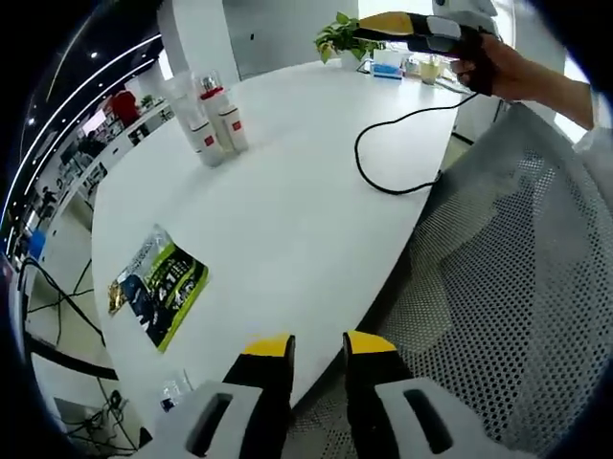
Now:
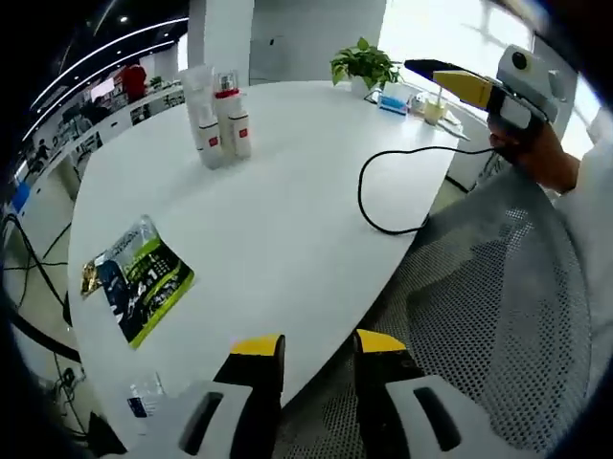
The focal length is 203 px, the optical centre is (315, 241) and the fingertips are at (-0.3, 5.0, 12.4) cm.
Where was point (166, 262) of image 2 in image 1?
[182, 264]
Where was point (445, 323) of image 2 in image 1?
[478, 284]
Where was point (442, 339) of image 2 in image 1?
[475, 302]
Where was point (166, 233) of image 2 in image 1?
[177, 238]
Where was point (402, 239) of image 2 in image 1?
[414, 200]
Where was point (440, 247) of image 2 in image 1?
[455, 201]
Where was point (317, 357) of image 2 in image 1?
[335, 342]
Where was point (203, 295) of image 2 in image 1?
[219, 290]
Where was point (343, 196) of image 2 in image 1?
[345, 167]
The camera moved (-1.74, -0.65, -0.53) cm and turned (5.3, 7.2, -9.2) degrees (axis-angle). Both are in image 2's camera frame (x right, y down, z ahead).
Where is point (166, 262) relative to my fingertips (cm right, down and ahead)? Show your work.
In image 1: (182, 264)
Lens distortion: too large to triangulate
Depth ~ 18.0 cm
Right of the camera ~ -16.5 cm
Down from the camera ~ 2.3 cm
Offset = (right, down, depth) - fingertips = (-16.5, 2.3, 18.0) - (-0.3, 5.0, 12.4) = (-16.2, -2.7, 5.6) cm
Between the fingers? no
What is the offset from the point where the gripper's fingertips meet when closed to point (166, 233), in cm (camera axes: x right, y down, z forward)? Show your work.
In image 1: (177, 238)
Lens distortion: too large to triangulate
Depth ~ 20.7 cm
Right of the camera ~ -19.1 cm
Down from the camera ~ -1.0 cm
Offset = (right, down, depth) - fingertips = (-19.1, -1.0, 20.7) - (-0.3, 5.0, 12.4) = (-18.8, -6.0, 8.3) cm
Between the fingers? no
